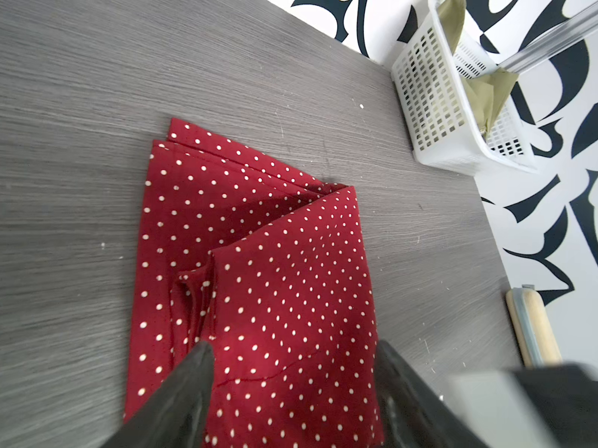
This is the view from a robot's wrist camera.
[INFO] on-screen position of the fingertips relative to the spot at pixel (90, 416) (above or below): above
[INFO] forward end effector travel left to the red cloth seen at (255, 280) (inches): 3.4
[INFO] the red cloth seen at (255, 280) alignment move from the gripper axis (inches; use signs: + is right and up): [-0.9, -1.5]
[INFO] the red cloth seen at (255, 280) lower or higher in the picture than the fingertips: higher
